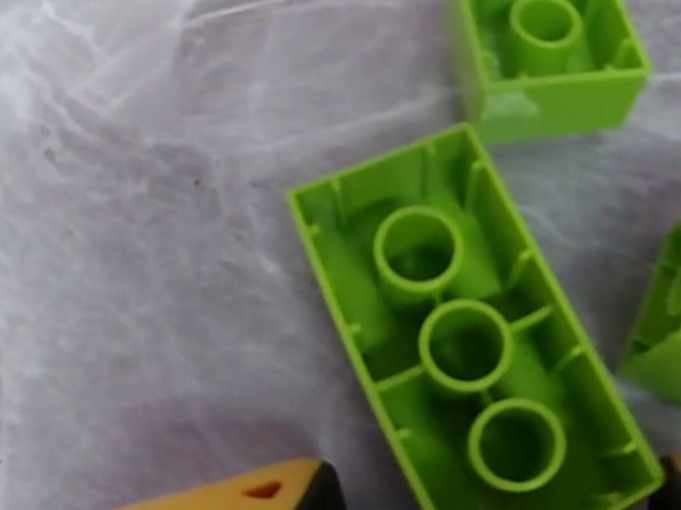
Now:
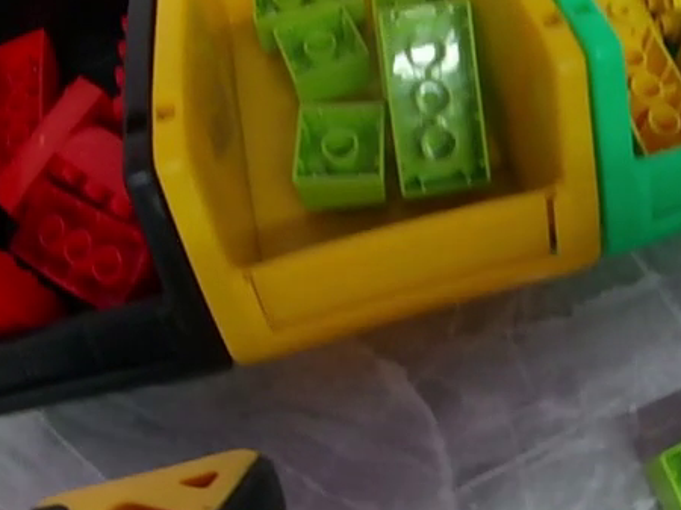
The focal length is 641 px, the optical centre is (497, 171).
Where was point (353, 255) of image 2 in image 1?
out of view
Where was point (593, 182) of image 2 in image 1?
out of view
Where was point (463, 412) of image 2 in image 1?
out of view
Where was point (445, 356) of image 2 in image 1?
out of view
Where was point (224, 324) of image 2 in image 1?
out of view
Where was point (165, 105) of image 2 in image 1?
out of view
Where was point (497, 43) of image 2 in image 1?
out of view
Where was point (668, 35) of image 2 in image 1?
out of view
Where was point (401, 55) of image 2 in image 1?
out of view
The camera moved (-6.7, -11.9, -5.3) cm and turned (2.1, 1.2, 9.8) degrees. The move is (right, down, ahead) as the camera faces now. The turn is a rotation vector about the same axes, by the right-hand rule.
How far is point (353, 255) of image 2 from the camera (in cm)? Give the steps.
Same point in image 1: out of view, so can't triangulate
Estimated depth: about 17.7 cm
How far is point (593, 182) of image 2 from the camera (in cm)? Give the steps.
Same point in image 1: out of view, so can't triangulate
Estimated depth: about 18.9 cm
